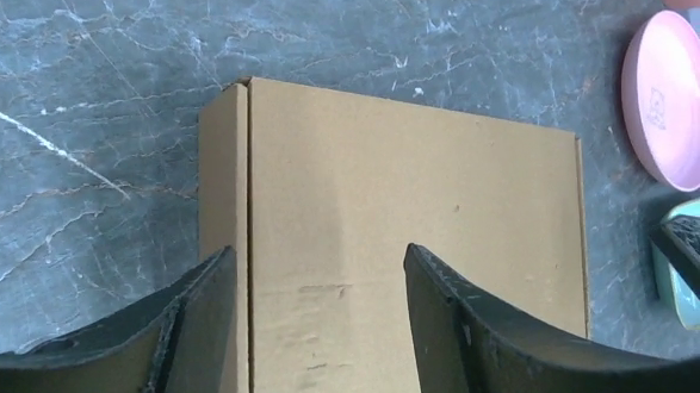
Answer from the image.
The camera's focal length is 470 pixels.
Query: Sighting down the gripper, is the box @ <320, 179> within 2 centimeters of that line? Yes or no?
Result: no
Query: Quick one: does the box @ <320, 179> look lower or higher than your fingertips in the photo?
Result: higher
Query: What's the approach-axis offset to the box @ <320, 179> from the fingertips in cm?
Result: 6.3 centimeters
